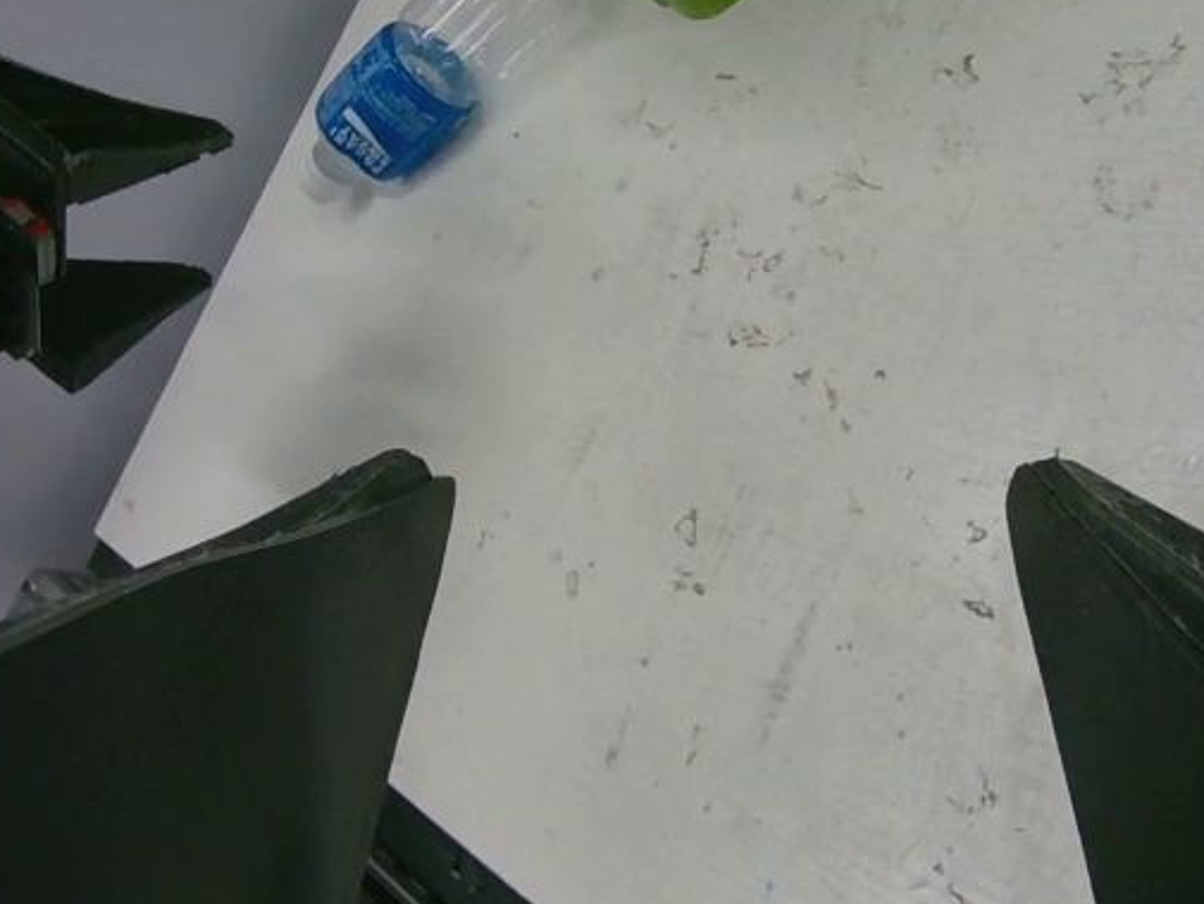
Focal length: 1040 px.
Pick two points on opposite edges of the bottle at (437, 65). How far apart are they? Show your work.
Physical span ≈ 6.9 cm
Endpoints: (395, 22), (485, 114)
Span in pixels = sqrt((485 - 395)^2 + (114 - 22)^2) = 129 px
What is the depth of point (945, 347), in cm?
36.3
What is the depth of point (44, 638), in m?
0.077
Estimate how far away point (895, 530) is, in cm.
34.8
